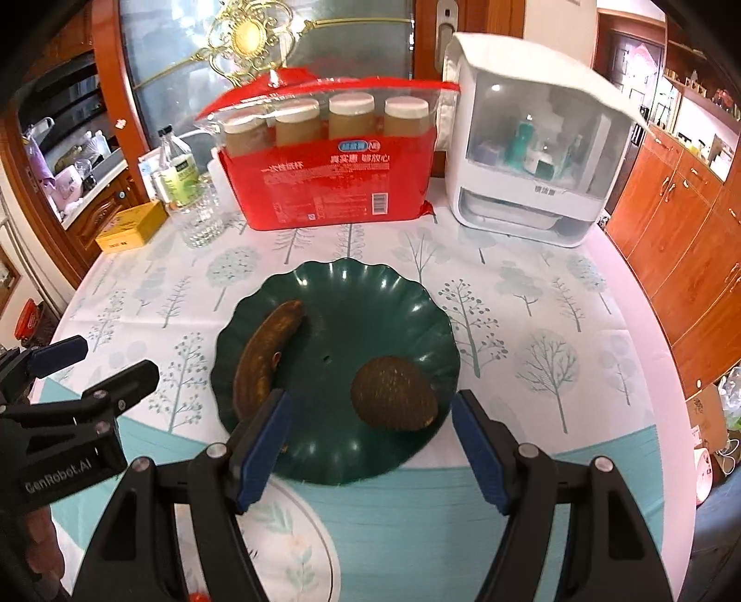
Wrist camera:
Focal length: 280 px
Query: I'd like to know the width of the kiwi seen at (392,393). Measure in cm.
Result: 6.5 cm
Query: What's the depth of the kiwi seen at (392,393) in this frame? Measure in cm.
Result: 20.1 cm
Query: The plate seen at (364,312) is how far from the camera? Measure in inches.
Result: 11.9 in
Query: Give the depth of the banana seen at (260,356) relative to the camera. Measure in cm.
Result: 24.4 cm
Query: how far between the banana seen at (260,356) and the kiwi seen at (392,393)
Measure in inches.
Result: 4.9 in
